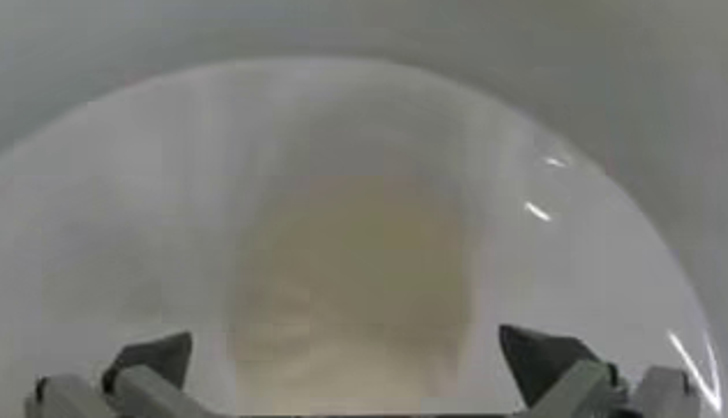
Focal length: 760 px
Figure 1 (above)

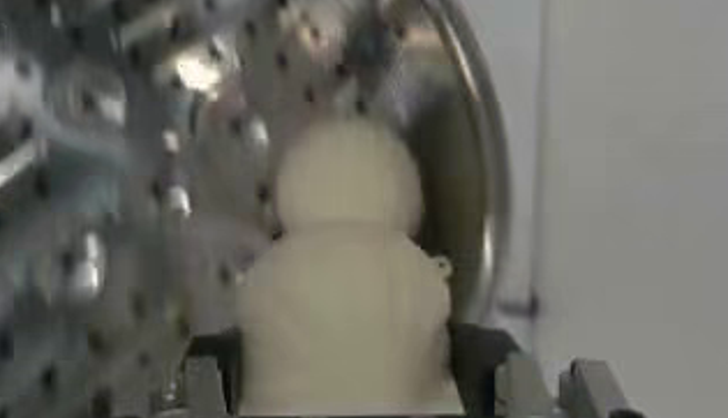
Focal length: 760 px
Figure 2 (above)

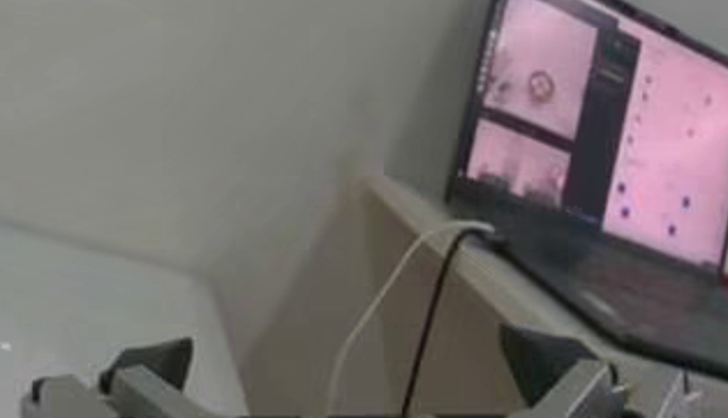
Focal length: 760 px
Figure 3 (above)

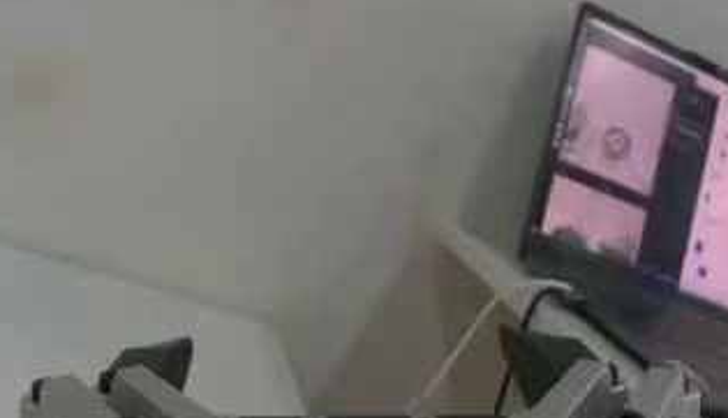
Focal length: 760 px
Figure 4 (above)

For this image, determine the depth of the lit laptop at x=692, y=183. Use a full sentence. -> From the viewpoint of this photo, the lit laptop at x=692, y=183 is 30.3 inches away.
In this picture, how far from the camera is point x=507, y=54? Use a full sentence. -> The photo places point x=507, y=54 at a depth of 29.6 inches.
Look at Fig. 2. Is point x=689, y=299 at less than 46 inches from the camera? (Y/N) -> Y
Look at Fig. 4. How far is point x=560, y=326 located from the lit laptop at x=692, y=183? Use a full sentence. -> Point x=560, y=326 and the lit laptop at x=692, y=183 are 11.9 inches apart.
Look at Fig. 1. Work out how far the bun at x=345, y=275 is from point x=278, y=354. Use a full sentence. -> As the crow flies, the bun at x=345, y=275 to point x=278, y=354 is 1.3 inches.
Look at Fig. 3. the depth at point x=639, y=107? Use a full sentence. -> The camera is separated from point x=639, y=107 by 31.1 inches.
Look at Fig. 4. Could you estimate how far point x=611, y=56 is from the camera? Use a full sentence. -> The depth of point x=611, y=56 is 29.1 inches.
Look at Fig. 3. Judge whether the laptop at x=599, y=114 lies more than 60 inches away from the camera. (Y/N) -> N
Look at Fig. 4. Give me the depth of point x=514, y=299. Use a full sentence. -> The photo places point x=514, y=299 at a depth of 23.9 inches.
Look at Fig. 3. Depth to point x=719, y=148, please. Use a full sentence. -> Point x=719, y=148 has a depth from the camera of 33.1 inches.
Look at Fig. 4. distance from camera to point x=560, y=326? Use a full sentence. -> Point x=560, y=326 sits 21.9 inches from the camera.
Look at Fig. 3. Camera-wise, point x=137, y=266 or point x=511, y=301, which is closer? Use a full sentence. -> Of point x=137, y=266 and point x=511, y=301, the shallower in depth is point x=511, y=301.
